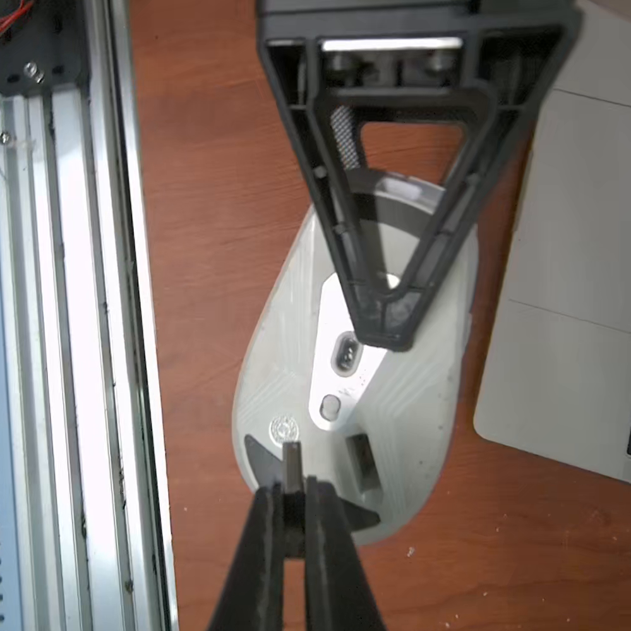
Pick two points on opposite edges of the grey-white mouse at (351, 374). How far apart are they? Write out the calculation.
True size ≈ 6.3 cm
Edge pixels: (245, 357), (458, 393)
Size in the image = sqrt((458 - 245)^2 + (393 - 357)^2) = 216 px
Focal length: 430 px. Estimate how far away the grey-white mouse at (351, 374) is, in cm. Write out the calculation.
Distance from the camera = focal length * true size / size in the image = 430 * 6.3 / 216 = 12.5 cm
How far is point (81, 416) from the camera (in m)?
0.300
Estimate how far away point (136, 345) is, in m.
0.300
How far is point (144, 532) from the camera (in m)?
0.292
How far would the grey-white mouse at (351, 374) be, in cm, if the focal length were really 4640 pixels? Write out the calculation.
Distance from the camera = focal length * true size / size in the image = 4640 * 6.3 / 216 = 135.3 cm
